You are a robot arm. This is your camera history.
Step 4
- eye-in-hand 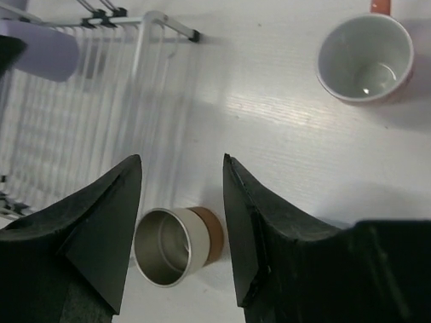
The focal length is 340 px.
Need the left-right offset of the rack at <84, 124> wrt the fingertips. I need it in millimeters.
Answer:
left: 178
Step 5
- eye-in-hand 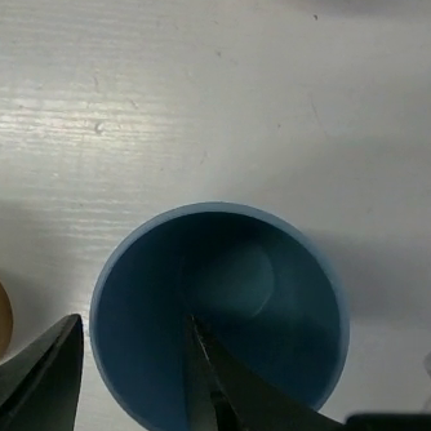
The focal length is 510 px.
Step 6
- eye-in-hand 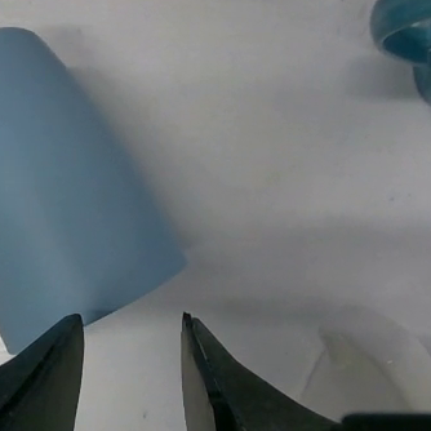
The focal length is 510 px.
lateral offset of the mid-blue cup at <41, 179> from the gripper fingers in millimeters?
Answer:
left: 29
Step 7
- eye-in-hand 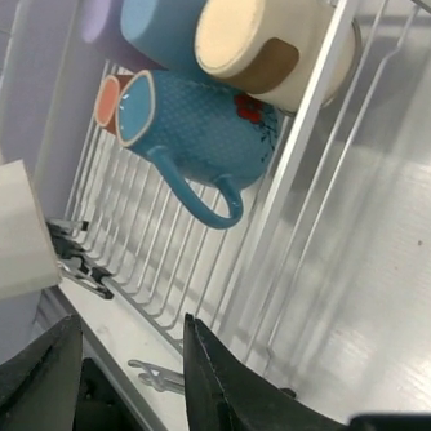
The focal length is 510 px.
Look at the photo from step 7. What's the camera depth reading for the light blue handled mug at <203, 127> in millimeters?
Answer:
353
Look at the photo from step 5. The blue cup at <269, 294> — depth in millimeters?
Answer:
229
